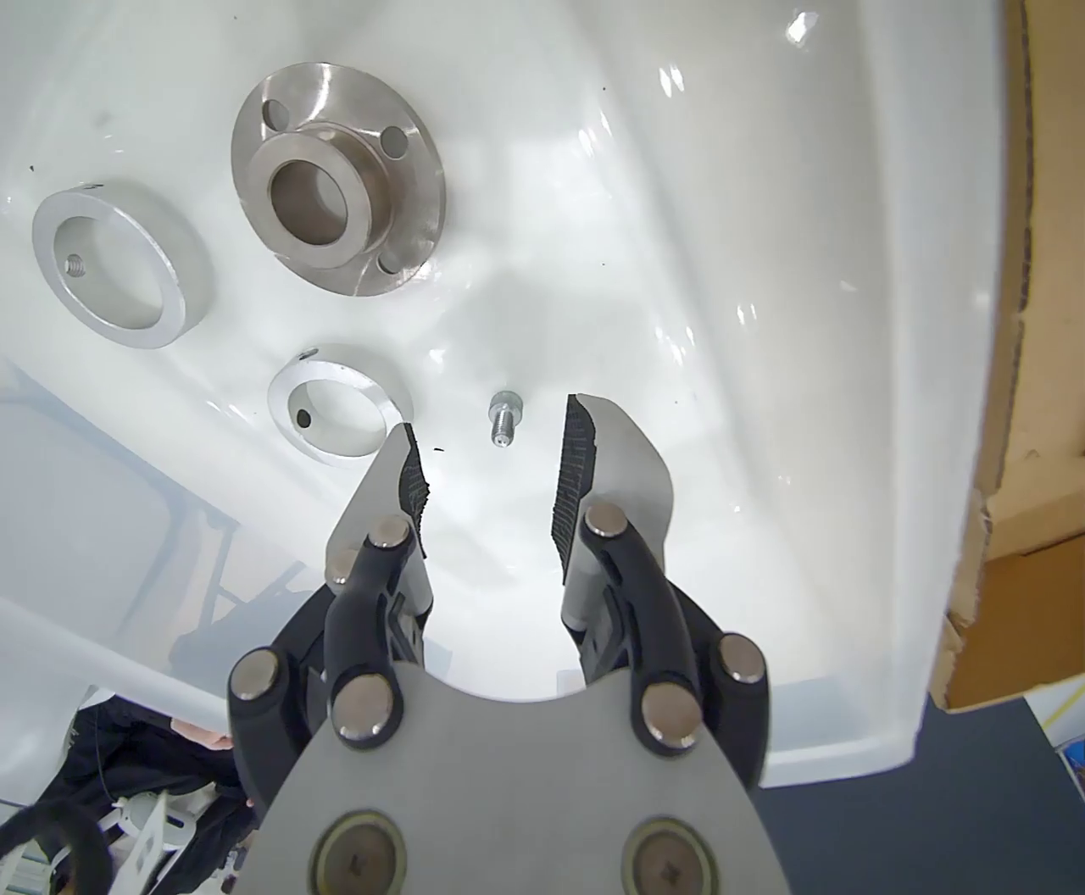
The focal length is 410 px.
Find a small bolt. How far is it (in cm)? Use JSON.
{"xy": [504, 418], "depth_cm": 14.8}
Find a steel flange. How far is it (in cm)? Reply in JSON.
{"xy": [338, 198], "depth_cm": 9.7}
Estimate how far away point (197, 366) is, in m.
0.156
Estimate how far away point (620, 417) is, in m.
0.109
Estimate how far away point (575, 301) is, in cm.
12.9
